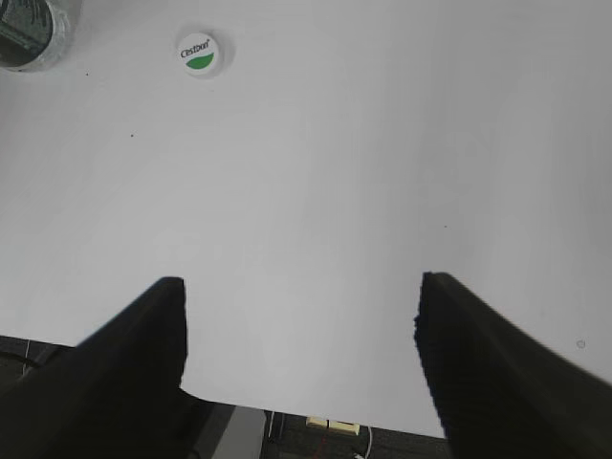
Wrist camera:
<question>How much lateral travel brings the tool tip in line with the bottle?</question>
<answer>Measured sideways from the fingers, the position of the bottle is 17 centimetres to the left.</answer>
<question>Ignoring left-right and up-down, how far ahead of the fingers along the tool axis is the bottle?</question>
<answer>In the gripper's forward direction, the gap from the tips to the bottle measures 24 centimetres.</answer>
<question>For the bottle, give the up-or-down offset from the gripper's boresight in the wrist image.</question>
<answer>The TCP, moving up or down in the tool frame to center on the bottle, needs to go 6 centimetres up.</answer>
